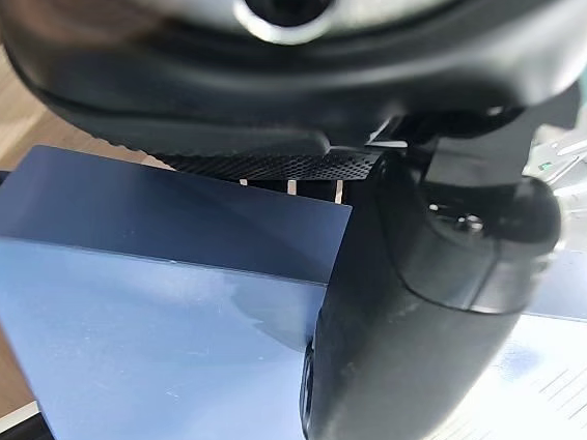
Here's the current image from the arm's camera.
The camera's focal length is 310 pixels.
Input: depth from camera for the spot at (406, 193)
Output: I'd estimate 2.4 inches.
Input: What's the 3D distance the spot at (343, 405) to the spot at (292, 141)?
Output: Just about 2.9 inches.
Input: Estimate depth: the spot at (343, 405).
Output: I'd estimate 3.3 inches.
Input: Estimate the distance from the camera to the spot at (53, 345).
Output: It's 4.0 inches away.
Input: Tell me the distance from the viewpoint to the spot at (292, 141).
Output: I'd estimate 2.5 inches.
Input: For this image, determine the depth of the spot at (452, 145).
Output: 2.2 inches.
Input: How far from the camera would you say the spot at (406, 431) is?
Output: The camera is 3.2 inches from the spot at (406, 431).
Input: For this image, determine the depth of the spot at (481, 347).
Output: Roughly 2.5 inches.
